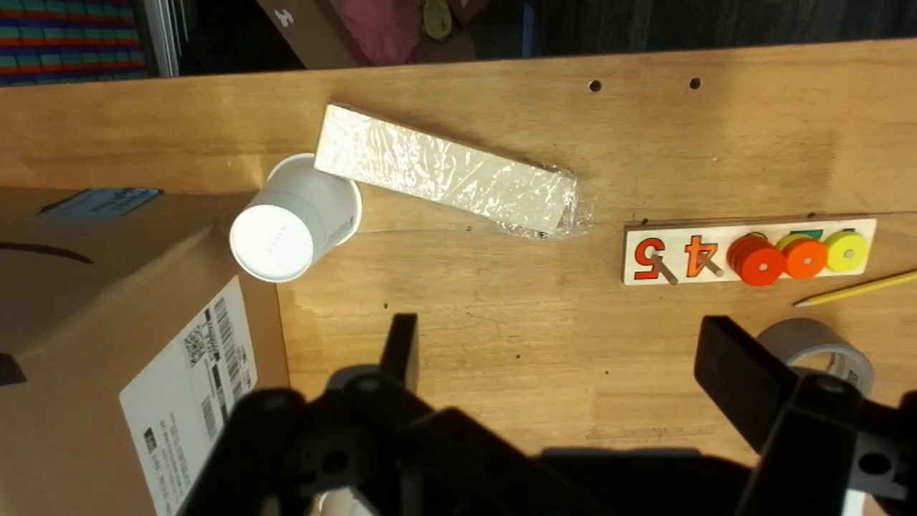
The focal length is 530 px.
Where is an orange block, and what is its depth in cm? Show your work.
Location: (805, 258)
Edges: (785, 259), (827, 259)
Size in the image = 827 − 785 = 42 px
True size ≈ 3.7 cm
Distance = focal length × true size ÷ size in the image = 530 × 3.7 ÷ 42 = 46.7 cm
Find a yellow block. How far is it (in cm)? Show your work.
Location: (849, 253)
Edges: (828, 253), (869, 249)
Size in the image = √((869 − 828)² + (253 − 249)²) = 41 px
True size ≈ 3.7 cm
Distance = focal length × true size ÷ size in the image = 530 × 3.7 ÷ 41 = 47.8 cm
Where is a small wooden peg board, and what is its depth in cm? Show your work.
Location: (677, 271)
Edges: (623, 259), (870, 249)
Size in the image = √((870 − 623)² + (259 − 249)²) = 247 px
True size ≈ 21.8 cm
Distance = focal length × true size ÷ size in the image = 530 × 21.8 ÷ 247 = 46.8 cm
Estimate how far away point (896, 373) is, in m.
0.526
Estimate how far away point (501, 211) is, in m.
0.449
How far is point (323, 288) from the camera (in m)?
0.511
